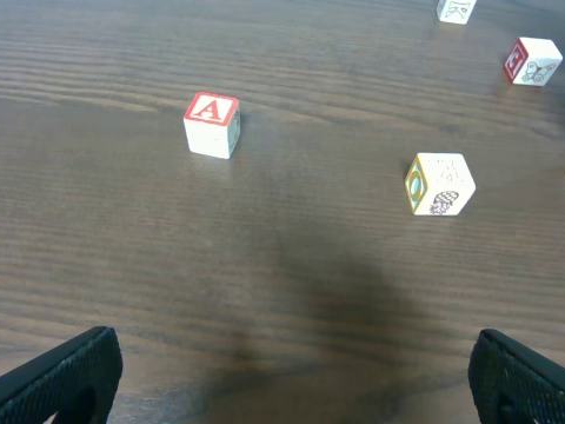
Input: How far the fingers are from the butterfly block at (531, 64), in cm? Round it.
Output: 35 cm
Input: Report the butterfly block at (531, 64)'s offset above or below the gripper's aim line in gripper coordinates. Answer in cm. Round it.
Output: up 4 cm
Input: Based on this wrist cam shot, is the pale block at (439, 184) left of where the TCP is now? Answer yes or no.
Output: no
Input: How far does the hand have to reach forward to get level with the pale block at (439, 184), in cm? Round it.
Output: 14 cm
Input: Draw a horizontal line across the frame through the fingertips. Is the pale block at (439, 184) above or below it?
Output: above
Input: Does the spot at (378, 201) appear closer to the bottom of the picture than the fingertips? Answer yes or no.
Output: no
